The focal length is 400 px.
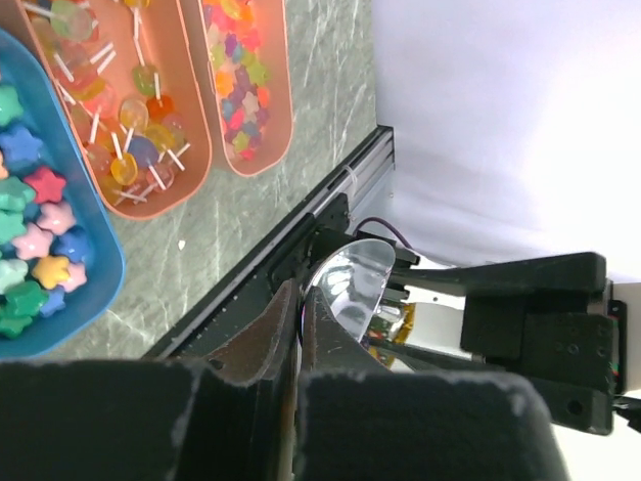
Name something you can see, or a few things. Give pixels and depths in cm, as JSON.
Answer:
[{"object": "blue tray", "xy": [106, 263], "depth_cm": 29.3}]

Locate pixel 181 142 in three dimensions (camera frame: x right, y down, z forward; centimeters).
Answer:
(-11.4, -8.0, 32.8)

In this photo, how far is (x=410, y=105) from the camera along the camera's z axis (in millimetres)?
692

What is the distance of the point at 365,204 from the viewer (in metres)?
0.722

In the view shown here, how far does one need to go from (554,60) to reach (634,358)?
18.81 inches

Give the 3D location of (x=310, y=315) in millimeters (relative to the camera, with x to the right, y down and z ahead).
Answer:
(-3, 20, 107)

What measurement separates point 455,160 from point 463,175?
0.109 feet

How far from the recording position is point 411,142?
0.736 metres

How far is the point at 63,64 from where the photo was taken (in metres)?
0.239

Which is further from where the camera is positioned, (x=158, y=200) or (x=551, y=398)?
(x=158, y=200)

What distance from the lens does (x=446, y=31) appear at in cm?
58.6

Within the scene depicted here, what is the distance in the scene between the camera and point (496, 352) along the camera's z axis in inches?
9.57

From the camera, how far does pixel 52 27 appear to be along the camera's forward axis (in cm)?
22.8

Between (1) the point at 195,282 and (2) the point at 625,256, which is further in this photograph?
(2) the point at 625,256

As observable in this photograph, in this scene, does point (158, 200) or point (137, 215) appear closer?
point (137, 215)

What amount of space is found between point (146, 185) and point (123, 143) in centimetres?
3.7

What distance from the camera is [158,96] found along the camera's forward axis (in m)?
0.308

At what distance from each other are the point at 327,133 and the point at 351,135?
72mm
